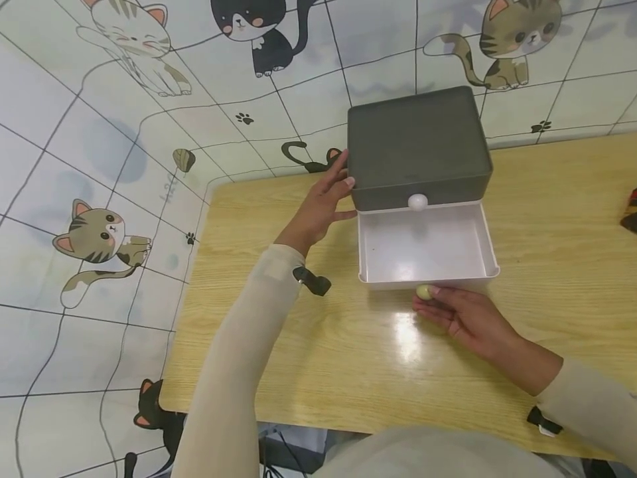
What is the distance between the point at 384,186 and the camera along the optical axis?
0.48 m

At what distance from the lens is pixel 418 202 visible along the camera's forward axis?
46.6 cm

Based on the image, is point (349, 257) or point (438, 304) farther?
point (349, 257)

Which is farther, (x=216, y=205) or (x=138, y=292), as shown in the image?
(x=216, y=205)

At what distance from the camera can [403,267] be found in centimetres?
54.3

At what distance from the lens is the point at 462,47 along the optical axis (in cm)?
50.7

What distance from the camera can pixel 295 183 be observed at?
0.79 metres

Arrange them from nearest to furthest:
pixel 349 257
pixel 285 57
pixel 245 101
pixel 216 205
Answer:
pixel 285 57, pixel 245 101, pixel 349 257, pixel 216 205

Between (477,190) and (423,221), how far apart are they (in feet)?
0.37

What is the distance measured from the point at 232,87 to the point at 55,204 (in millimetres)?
343

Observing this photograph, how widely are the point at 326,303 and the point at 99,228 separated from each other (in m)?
0.42

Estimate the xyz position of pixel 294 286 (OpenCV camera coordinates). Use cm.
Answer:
(-3.5, 7.5, 44.6)

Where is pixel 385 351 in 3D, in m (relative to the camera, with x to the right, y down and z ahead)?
(0.115, 0.214, 0.541)

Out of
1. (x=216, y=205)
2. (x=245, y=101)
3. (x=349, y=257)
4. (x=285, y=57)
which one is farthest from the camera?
(x=216, y=205)

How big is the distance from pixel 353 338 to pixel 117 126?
0.59m

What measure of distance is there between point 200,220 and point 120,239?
24.6cm

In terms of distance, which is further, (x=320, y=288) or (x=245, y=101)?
(x=245, y=101)

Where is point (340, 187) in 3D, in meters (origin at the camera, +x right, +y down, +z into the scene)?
(0.033, -0.084, 0.465)

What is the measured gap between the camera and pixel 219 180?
2.721ft

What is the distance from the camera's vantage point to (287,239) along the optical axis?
18.33 inches

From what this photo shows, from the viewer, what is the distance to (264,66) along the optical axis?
20.17 inches

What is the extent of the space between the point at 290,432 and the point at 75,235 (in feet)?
3.37

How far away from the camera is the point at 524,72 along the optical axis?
1.766 ft
